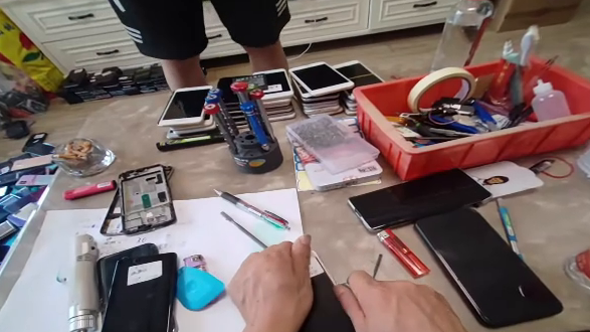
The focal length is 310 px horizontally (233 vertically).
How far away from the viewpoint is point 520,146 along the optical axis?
435 mm

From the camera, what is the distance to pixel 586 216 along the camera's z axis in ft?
1.190

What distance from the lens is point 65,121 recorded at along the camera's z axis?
5.119 feet

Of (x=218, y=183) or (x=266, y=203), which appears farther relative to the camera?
(x=218, y=183)

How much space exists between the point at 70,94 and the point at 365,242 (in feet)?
5.989

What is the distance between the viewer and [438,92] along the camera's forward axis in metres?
0.548

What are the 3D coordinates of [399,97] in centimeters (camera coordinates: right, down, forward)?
(16.9, -14.2, 54.5)

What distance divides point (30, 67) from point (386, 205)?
187.4cm

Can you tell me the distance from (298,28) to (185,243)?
61.91 inches

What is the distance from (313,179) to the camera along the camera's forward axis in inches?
17.76

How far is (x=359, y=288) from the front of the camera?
0.255 metres

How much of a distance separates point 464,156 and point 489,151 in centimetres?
3.4

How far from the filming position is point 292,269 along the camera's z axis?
0.934 ft

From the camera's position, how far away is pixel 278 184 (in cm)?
46.8

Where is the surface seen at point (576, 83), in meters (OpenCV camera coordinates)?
(0.374, -0.141, 0.452)

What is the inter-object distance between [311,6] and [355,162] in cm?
141.7

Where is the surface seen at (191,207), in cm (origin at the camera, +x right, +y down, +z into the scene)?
(-15.0, 7.9, 44.6)

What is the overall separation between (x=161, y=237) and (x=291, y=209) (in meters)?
0.184

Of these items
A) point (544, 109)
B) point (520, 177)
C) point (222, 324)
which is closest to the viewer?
point (222, 324)

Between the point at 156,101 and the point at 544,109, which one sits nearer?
the point at 544,109

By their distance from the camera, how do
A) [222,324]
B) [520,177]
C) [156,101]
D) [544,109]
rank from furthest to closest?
[156,101]
[544,109]
[520,177]
[222,324]

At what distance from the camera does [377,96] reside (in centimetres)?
53.2
